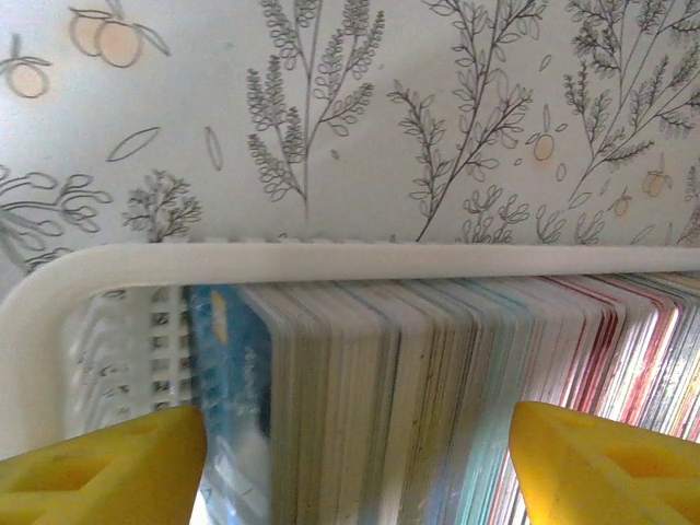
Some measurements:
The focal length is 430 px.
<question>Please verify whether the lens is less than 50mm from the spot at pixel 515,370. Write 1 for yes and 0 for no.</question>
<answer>0</answer>
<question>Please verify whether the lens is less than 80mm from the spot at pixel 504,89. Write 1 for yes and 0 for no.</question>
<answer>0</answer>
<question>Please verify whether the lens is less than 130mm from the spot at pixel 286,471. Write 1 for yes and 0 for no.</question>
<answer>1</answer>
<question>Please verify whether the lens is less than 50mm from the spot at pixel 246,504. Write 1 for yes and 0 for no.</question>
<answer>0</answer>
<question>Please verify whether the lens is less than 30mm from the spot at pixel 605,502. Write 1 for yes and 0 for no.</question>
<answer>0</answer>
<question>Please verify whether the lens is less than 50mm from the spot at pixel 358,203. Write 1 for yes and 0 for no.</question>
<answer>0</answer>
